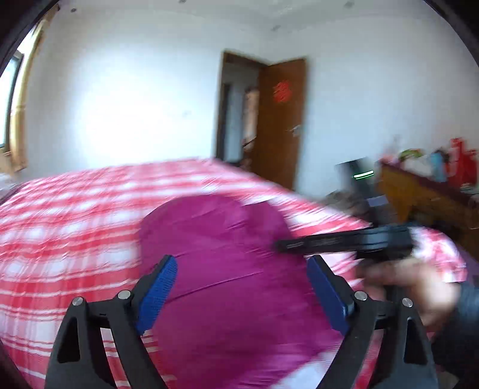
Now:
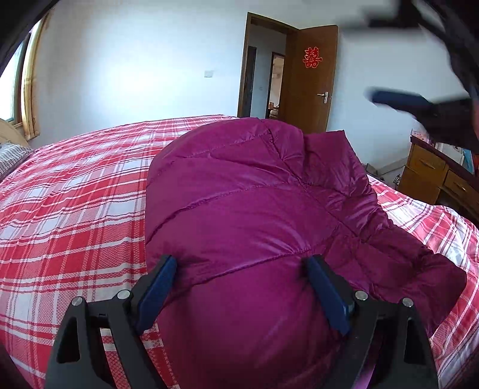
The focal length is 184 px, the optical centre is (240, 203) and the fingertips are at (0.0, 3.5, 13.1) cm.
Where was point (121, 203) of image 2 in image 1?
[118, 252]
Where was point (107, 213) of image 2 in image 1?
[108, 261]
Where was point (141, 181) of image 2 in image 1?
[132, 234]
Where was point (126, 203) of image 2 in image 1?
[122, 253]
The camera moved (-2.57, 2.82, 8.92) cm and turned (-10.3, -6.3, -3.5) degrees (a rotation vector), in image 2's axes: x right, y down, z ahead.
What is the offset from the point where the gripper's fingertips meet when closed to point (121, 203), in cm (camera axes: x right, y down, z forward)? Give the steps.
Match in image 1: (118, 252)
Lens distortion: too large to triangulate
Depth by eye ~ 24.9 cm
Right of the camera ~ -19.0 cm
Down from the camera ~ -0.1 cm
Offset = (right, down, depth) - fingertips = (-19.0, -0.1, 24.9) - (0.0, 3.5, 13.1) = (-19.0, -3.6, 11.8) cm
Between the fingers? no
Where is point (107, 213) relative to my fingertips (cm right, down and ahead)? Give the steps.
Match in image 1: (108, 261)
Lens distortion: too large to triangulate
Depth by eye ~ 22.3 cm
Right of the camera ~ -20.0 cm
Down from the camera ~ 1.4 cm
Offset = (right, down, depth) - fingertips = (-20.0, 1.4, 22.3) - (0.0, 3.5, 13.1) = (-20.0, -2.1, 9.2) cm
Between the fingers? no
